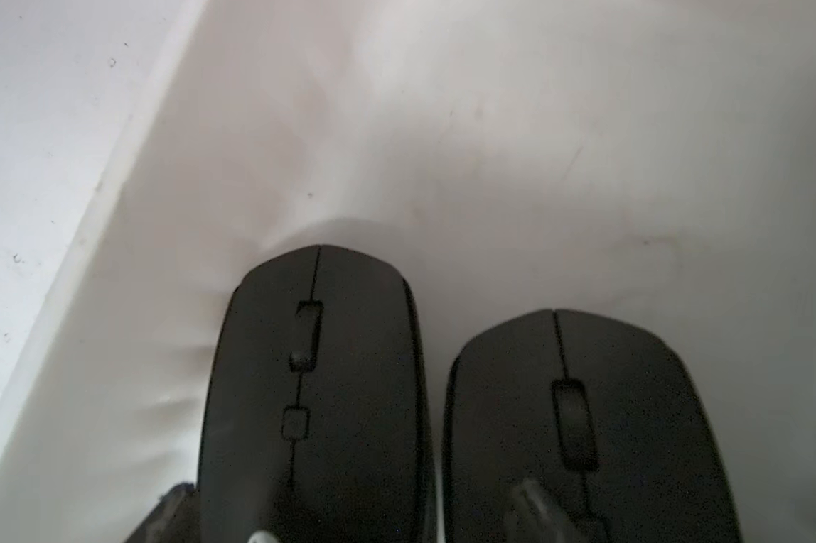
From the end effector fingertips to the black mouse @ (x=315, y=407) it is 25 millimetres.
Centering the claw on the white bin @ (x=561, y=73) means moving it 58 millimetres right and 66 millimetres up.
Counting only the direction the gripper points, the white bin is ahead of the jaw tips by 78 millimetres.
